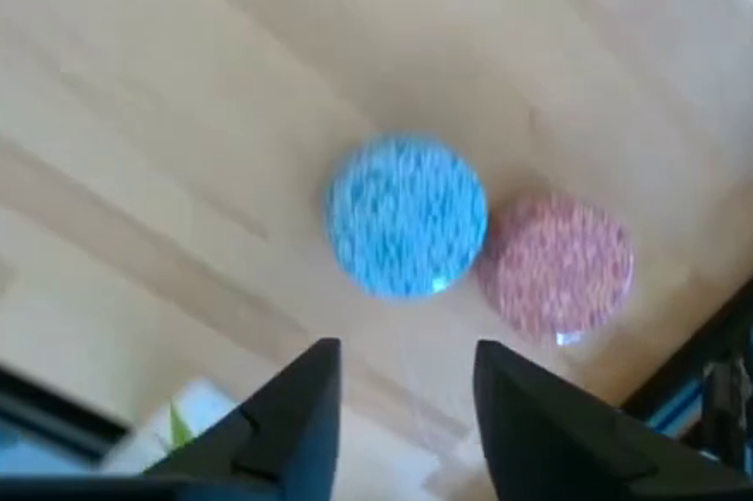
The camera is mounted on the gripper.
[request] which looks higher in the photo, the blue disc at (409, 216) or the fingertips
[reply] In the photo, the blue disc at (409, 216) appears higher than the fingertips.
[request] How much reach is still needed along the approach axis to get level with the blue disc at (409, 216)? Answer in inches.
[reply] About 4.1 inches along the axis.
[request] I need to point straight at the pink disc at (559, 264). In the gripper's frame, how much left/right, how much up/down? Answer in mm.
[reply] The gripper should go 69 millimetres to the right and 21 millimetres down.
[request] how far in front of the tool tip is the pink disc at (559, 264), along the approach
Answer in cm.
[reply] That'd be 11.6 centimetres.
